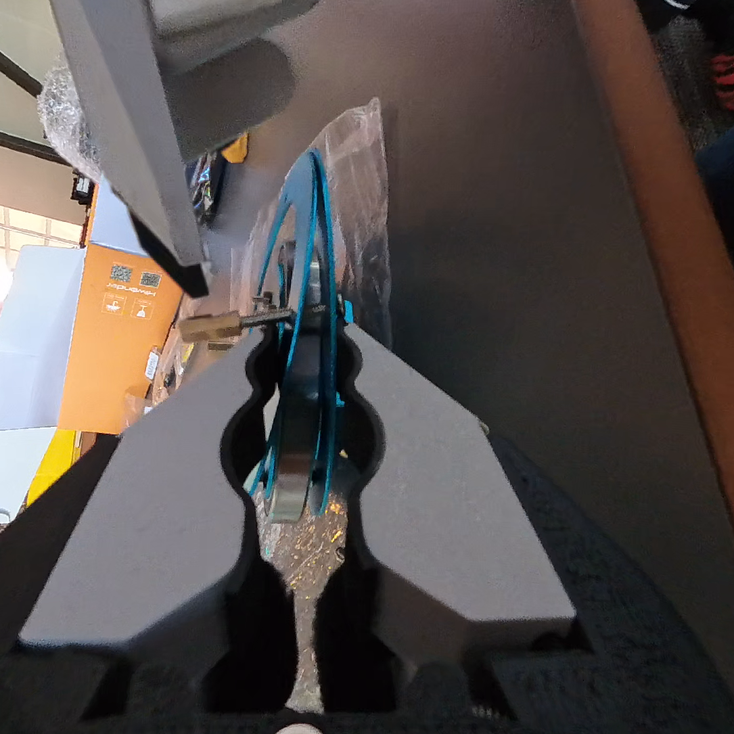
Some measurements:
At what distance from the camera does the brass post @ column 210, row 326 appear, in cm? 14.1cm.
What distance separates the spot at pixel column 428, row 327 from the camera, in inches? 6.8in.
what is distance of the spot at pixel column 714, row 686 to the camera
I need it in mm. 63mm.
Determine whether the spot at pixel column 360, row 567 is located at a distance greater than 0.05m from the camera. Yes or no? Yes.
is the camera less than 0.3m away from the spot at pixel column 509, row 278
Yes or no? Yes.
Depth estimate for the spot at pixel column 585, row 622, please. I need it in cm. 6.8cm.
